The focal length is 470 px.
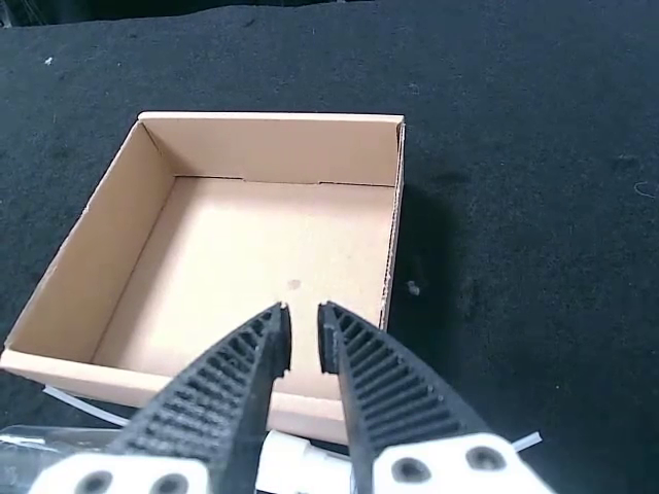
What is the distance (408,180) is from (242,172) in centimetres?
9.8

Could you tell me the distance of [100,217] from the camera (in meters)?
0.24

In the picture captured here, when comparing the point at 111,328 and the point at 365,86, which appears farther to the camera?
the point at 365,86

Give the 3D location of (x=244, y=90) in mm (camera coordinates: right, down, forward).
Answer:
(-56, -107, 331)

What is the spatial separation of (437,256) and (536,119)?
0.358 feet

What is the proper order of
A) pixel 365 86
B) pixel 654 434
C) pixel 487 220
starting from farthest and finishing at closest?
1. pixel 365 86
2. pixel 487 220
3. pixel 654 434

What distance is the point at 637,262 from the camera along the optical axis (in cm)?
22.2

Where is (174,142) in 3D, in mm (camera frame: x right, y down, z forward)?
(-86, -57, 271)

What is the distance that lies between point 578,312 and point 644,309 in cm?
2.8

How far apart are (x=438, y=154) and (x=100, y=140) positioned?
0.23 meters

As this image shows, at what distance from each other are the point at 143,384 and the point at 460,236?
165 mm

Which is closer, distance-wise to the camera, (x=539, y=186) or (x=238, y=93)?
(x=539, y=186)

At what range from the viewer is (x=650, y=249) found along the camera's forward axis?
0.23 m

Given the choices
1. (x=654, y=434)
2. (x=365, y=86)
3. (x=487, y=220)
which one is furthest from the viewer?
(x=365, y=86)

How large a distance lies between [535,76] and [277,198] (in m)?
0.18

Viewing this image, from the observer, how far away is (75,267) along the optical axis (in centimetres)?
22.6

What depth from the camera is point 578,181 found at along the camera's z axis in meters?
0.25

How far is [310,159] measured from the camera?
0.844 feet

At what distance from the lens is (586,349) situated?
207 mm

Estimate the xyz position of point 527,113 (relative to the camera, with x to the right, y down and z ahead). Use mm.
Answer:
(121, -76, 279)

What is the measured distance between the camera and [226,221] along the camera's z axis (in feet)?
0.89

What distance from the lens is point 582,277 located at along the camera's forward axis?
8.78 inches

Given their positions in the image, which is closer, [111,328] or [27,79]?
[111,328]
